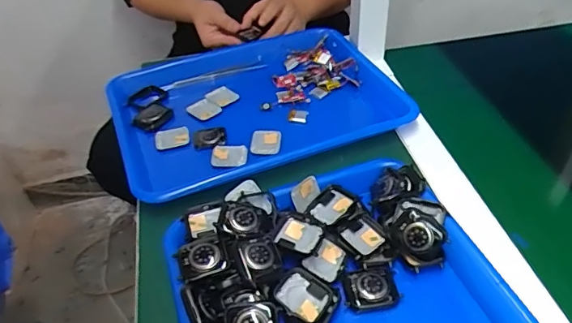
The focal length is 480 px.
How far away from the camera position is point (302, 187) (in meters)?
0.456

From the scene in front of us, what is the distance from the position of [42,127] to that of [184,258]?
110.1 centimetres

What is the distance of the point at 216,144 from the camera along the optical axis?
53.9cm

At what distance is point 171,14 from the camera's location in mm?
933

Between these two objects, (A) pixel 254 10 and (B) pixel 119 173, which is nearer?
(A) pixel 254 10

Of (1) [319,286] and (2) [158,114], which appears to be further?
(2) [158,114]

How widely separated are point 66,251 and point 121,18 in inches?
26.52

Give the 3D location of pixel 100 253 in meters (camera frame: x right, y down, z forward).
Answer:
(-0.521, 0.257, 1.336)

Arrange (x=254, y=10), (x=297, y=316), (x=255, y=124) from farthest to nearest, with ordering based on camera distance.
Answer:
(x=254, y=10)
(x=255, y=124)
(x=297, y=316)

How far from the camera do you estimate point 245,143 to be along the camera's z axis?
54.3 cm

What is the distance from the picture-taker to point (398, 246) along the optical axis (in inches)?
16.41

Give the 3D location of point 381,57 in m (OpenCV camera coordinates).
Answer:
(0.133, -0.145, 0.665)

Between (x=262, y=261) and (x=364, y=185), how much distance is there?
14.7 centimetres

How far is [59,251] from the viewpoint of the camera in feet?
4.435

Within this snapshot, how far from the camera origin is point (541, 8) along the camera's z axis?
1442mm

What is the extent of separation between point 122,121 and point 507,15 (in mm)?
1264

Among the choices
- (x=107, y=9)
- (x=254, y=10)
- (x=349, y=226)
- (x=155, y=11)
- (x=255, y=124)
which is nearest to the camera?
(x=349, y=226)

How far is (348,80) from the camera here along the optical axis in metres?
0.617

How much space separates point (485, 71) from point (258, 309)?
597 mm

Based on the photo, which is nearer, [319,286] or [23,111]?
[319,286]

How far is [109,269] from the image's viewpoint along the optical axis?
1.326 metres

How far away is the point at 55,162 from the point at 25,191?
0.402 feet

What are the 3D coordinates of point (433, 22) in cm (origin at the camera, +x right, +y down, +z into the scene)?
(41.6, -39.3, 135.0)
